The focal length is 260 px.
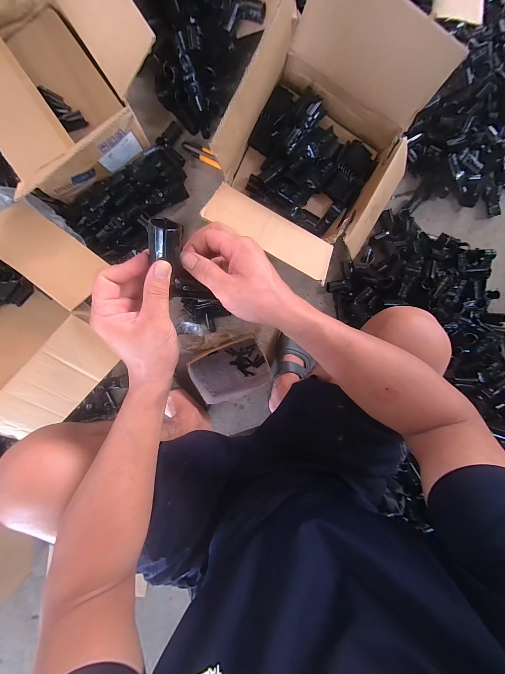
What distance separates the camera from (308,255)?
591 mm

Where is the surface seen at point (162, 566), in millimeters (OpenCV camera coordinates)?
(-134, 340, 382)

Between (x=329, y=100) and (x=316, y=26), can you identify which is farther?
(x=329, y=100)

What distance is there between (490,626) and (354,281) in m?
0.692

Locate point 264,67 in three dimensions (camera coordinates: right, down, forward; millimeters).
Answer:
(23, -500, 478)

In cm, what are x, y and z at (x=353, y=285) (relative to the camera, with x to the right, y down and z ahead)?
(29.4, -14.9, 74.9)

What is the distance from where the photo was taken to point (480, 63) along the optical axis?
0.671 metres

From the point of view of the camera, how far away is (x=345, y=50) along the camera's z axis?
0.542 m

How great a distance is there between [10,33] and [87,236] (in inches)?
17.83

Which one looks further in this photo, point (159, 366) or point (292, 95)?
point (292, 95)

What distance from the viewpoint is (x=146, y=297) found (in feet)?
0.854

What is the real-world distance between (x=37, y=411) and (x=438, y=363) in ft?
2.539

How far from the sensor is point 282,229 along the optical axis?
0.594 metres

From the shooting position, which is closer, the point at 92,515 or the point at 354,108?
the point at 92,515

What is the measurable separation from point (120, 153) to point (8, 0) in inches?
14.12

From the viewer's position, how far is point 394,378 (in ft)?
0.940

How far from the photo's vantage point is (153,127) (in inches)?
27.71

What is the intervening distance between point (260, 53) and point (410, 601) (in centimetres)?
72.5

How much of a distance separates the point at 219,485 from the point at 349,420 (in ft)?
0.829

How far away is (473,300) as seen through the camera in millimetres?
719

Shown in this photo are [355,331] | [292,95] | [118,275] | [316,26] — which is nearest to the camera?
[118,275]

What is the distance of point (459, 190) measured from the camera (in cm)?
76.8

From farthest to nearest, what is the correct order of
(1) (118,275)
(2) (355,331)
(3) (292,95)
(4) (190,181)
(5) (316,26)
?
(4) (190,181)
(3) (292,95)
(5) (316,26)
(2) (355,331)
(1) (118,275)
